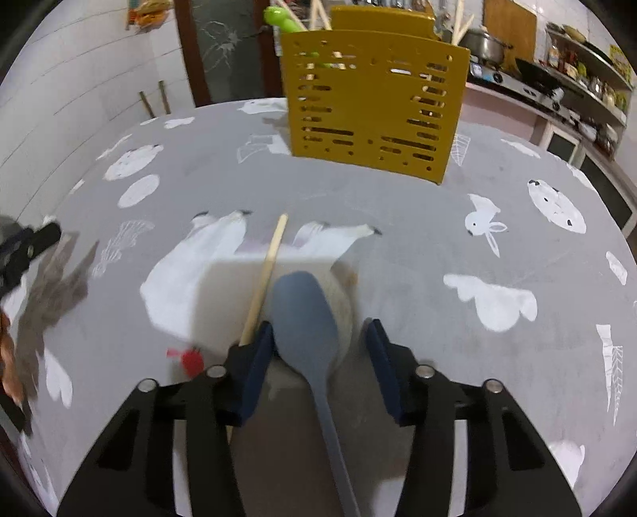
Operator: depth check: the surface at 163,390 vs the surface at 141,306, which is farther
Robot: the surface at 141,306
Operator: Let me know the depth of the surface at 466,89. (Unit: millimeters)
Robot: 678 mm
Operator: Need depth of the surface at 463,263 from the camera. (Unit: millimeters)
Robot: 146 mm
